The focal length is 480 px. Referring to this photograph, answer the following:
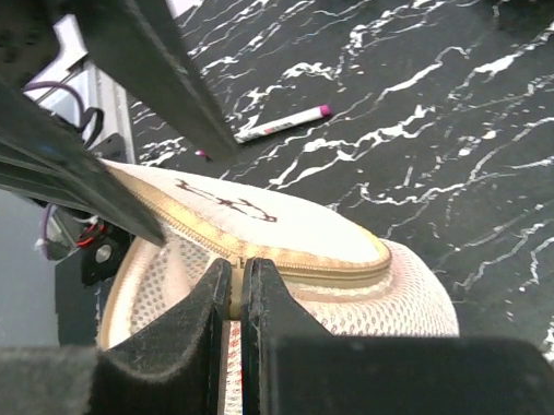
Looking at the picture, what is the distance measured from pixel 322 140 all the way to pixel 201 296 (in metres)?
0.34

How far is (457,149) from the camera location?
366 mm

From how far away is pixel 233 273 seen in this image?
0.14 metres

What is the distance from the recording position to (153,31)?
13.9 centimetres

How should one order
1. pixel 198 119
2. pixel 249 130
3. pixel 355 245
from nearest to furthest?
pixel 198 119 → pixel 355 245 → pixel 249 130

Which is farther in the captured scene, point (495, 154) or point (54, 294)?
point (54, 294)

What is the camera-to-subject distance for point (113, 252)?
0.49m

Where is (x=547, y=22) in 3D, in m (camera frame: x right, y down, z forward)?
(0.217, -0.148, 0.382)

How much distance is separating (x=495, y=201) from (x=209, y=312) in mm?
291

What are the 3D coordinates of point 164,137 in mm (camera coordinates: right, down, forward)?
(-131, -82, 549)

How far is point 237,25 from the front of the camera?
58.8 cm

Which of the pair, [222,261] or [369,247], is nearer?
[222,261]

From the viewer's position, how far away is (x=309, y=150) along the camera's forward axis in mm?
435

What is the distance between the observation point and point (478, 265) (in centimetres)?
31.7

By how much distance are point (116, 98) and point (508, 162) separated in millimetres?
504

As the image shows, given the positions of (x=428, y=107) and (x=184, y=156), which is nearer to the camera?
(x=428, y=107)

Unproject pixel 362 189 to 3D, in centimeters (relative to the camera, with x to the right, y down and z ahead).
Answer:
(6.9, -1.4, 38.8)

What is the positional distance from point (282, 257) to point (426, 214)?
0.23m

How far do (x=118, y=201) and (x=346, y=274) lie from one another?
85 mm

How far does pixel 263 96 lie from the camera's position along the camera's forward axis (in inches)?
19.71

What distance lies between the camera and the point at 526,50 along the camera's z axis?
38.0 centimetres

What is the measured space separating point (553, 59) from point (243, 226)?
0.32 metres

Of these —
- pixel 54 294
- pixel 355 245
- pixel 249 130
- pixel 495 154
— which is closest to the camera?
pixel 355 245
